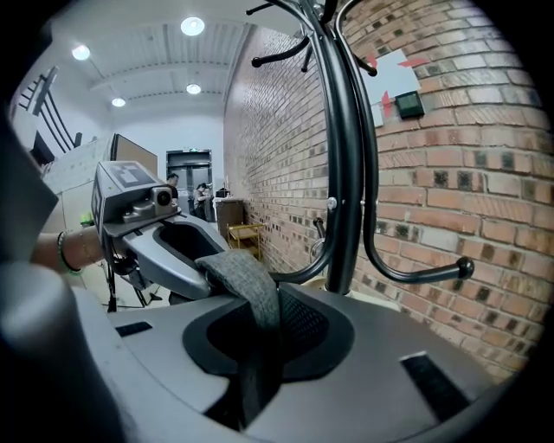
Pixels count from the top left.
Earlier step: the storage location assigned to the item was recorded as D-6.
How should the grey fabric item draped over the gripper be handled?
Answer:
It should be gripped gently but securely, so that it neither slips nor snags.
Estimate the camera's range to pixel (254, 182). Measure in feet. No need to be exact.
Answer:
5 feet
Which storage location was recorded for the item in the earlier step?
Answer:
Location D-6.
Figure out whether the point near (247, 286) or pixel (215, 130) is nearer the camera.
Answer:
The point near (247, 286)
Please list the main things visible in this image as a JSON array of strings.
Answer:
["black coat stand", "brick wall", "grey fabric item", "grey gripper device", "ceiling lights", "people in the background", "person's arm", "yellow cart"]
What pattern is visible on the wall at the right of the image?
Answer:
The wall shows rows of reddish-brown and pale bricks, some of them with dark patches, separated by mortar lines.
Check the photo: how much farther is pixel (218, 143) than pixel (343, 214) in feet? No need to be exact.
Answer:
13 feet
need distance the point near (247, 286) to pixel (259, 165)
Measure in feet. No need to be exact.
Answer:
5 feet
